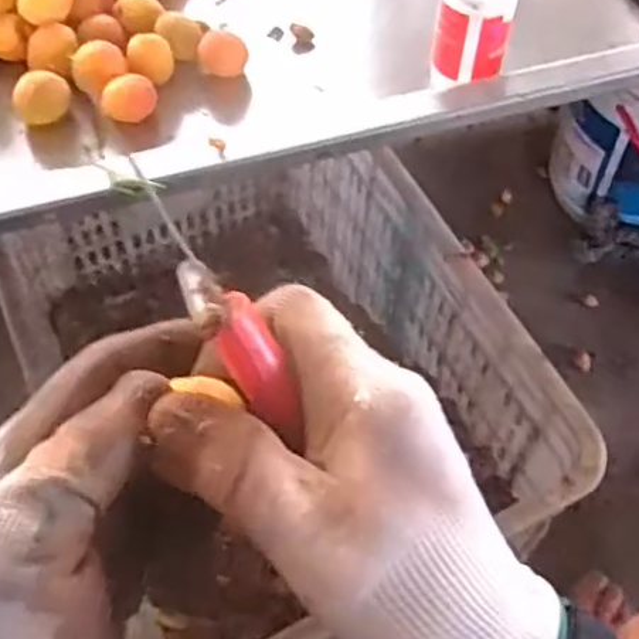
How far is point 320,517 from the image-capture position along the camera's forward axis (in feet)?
0.79

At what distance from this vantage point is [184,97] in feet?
2.12

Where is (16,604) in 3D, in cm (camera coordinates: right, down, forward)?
(-7.5, 7.0, 22.4)

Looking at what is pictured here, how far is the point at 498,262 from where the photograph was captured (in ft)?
3.29

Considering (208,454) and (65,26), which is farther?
(65,26)

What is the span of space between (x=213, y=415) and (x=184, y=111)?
1.456ft

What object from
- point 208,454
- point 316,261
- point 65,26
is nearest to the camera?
point 208,454

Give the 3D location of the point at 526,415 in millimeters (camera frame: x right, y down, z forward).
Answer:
(169, 77, 696)

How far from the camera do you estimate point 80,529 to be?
23.9cm

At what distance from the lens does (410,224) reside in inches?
29.80

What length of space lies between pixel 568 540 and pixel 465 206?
16.33 inches

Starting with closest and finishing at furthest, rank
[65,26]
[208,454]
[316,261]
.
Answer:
[208,454]
[65,26]
[316,261]

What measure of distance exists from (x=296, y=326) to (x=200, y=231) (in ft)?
2.48

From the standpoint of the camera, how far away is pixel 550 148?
1086 millimetres

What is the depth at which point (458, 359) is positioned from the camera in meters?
0.77

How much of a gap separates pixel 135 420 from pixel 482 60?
433 millimetres

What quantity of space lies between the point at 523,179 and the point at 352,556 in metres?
0.91

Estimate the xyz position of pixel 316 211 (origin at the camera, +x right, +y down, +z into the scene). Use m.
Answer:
(-0.003, -0.126, 0.973)

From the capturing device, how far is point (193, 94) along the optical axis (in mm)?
646

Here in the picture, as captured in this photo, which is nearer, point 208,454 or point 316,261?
point 208,454

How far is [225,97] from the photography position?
2.115ft
